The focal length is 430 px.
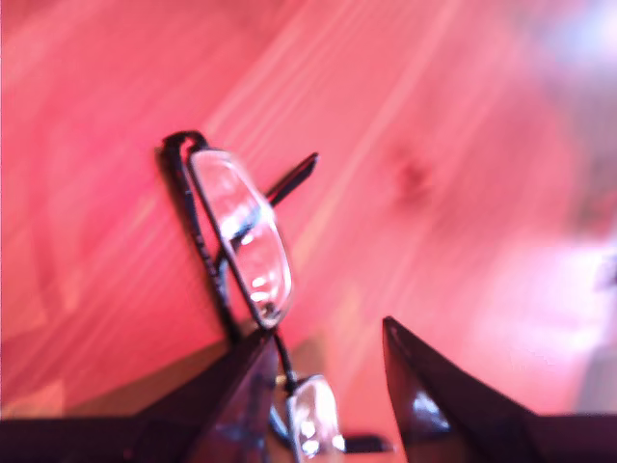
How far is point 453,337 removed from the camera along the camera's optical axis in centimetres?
18.2

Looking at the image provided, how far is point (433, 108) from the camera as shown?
184 millimetres

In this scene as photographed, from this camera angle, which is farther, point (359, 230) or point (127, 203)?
point (359, 230)

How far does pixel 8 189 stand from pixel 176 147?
0.135 ft

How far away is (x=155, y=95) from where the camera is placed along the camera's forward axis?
0.12 meters

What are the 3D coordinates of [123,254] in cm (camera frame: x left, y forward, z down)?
(5.1, 11.6, 0.5)

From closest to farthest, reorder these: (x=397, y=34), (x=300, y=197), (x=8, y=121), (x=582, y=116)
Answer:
(x=8, y=121)
(x=300, y=197)
(x=397, y=34)
(x=582, y=116)

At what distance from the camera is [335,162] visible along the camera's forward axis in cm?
15.5

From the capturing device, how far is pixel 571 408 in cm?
22.5

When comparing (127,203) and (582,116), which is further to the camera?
(582,116)

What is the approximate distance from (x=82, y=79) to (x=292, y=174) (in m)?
0.06

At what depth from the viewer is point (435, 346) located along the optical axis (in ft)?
0.58

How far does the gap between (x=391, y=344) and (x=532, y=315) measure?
0.13m

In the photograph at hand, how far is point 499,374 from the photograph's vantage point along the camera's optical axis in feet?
0.64

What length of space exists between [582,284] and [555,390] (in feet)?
0.20

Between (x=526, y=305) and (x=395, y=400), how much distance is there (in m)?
0.12

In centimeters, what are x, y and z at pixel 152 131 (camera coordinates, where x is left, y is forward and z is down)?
(4.5, 12.2, -2.9)

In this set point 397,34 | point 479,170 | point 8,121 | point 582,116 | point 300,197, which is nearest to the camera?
point 8,121

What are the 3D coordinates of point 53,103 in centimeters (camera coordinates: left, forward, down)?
(6.5, 10.9, -3.3)

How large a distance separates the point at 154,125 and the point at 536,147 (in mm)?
187

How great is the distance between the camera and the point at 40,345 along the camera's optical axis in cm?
10.5

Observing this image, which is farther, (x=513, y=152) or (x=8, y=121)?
(x=513, y=152)

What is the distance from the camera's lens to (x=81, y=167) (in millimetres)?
112
